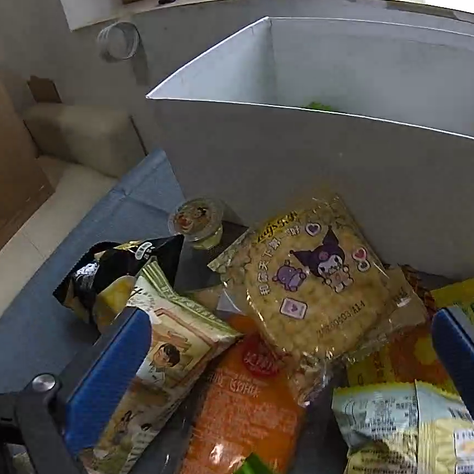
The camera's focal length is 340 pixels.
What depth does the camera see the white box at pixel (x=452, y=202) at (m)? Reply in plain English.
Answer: The white box at pixel (x=452, y=202) sits about 0.179 m away.
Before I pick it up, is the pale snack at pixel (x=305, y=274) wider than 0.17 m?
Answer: no
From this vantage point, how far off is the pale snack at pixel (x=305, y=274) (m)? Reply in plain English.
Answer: I'd say 0.174 m.
